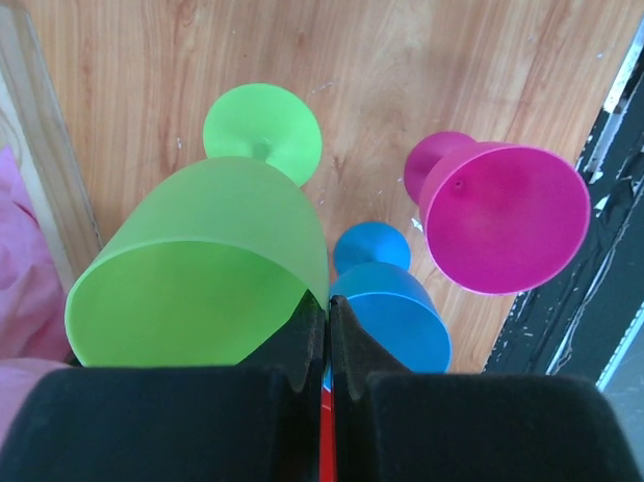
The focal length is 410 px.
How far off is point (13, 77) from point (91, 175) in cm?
9.7

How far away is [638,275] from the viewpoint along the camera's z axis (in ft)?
1.24

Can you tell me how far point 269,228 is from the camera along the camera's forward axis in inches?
4.80

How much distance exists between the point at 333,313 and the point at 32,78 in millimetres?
378

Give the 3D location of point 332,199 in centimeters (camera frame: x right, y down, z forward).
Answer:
(1.0, -3.9, 38.4)

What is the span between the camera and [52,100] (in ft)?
1.21

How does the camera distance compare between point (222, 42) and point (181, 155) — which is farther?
point (181, 155)

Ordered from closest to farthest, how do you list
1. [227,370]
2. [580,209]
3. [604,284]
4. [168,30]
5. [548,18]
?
[227,370] < [580,209] < [548,18] < [168,30] < [604,284]

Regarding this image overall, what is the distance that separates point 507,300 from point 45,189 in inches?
17.30

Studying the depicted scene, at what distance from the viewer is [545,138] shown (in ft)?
1.15

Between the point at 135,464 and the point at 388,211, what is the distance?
1.197ft

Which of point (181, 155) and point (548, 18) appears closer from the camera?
point (548, 18)

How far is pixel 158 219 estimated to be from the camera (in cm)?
11.3

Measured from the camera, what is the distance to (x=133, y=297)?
0.15 m

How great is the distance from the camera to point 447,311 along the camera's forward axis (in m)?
0.41

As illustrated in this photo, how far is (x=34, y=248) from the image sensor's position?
1.317ft

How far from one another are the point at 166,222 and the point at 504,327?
1.281 ft

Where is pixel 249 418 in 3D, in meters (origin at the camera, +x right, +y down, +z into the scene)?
(-0.006, 0.014, 0.032)

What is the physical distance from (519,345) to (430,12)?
329mm

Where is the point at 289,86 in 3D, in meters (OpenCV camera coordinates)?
(-0.028, -0.134, 0.355)

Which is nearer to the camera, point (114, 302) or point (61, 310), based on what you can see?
point (114, 302)

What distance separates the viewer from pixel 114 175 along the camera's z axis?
0.39 m

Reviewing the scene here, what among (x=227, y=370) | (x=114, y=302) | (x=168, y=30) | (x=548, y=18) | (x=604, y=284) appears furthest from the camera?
(x=604, y=284)
